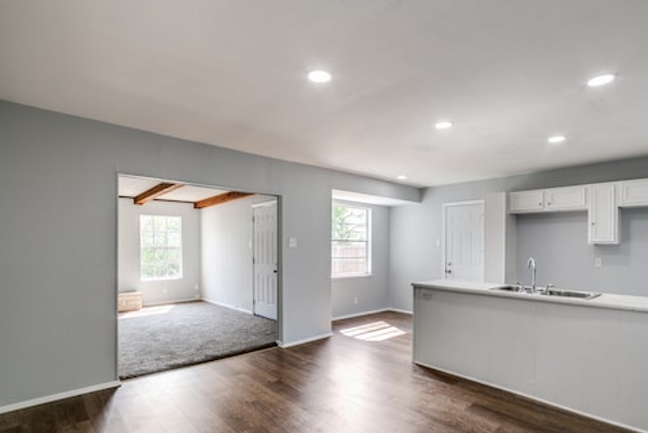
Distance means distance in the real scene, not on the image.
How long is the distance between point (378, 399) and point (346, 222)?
428 centimetres

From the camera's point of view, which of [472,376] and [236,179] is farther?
[236,179]

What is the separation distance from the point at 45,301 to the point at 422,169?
469cm

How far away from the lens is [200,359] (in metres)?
4.41

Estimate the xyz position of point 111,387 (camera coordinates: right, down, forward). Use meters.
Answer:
(-2.02, 1.66, 3.59)

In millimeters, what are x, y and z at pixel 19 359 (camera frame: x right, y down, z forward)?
(-2529, 1212, 3218)

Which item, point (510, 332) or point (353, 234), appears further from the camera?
point (353, 234)

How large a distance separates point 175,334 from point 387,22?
5.32 m

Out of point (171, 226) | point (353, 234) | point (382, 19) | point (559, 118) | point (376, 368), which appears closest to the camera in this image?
point (382, 19)

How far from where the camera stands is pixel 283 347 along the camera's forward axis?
483 cm

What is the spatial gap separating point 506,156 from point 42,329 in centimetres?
522

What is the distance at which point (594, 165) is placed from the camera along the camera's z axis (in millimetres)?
4781

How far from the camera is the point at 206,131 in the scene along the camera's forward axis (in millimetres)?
3930

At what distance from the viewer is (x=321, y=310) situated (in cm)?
535

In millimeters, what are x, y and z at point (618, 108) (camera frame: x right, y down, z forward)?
(2472, -893, 2890)

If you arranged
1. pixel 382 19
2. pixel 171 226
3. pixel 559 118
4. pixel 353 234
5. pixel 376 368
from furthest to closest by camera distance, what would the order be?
pixel 171 226
pixel 353 234
pixel 376 368
pixel 559 118
pixel 382 19

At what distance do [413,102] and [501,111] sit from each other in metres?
0.81

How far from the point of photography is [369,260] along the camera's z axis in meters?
7.30

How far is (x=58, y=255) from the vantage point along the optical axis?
11.3 feet

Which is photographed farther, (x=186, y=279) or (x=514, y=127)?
(x=186, y=279)

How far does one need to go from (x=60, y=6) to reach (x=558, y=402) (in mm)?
4251

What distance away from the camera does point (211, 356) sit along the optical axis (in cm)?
450

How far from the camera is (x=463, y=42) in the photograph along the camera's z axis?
6.76 feet
